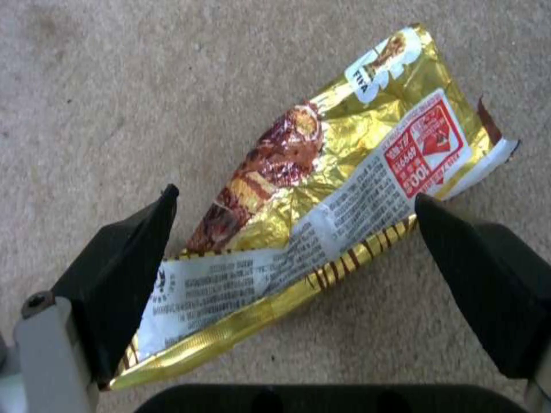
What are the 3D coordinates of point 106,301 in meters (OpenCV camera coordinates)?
(-0.045, 0.018, 0.073)

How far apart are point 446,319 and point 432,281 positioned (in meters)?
0.015

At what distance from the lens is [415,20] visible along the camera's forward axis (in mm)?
170

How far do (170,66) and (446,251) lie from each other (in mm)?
174

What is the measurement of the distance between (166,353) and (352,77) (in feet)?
0.401

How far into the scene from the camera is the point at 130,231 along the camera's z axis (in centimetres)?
8.8

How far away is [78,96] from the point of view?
185 mm

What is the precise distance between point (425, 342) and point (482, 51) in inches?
5.14

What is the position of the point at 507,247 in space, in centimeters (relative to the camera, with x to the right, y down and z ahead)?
(6.8, 0.8, 8.1)

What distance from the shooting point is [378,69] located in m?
0.127

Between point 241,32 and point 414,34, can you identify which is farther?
point 241,32

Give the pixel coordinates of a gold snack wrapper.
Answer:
[321,189]

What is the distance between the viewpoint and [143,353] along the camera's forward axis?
0.109m

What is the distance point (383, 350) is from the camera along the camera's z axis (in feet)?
0.449

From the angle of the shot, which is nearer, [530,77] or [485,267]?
[485,267]

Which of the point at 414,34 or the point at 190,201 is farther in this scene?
the point at 190,201

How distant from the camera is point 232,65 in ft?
0.581

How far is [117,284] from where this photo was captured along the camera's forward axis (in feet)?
0.255
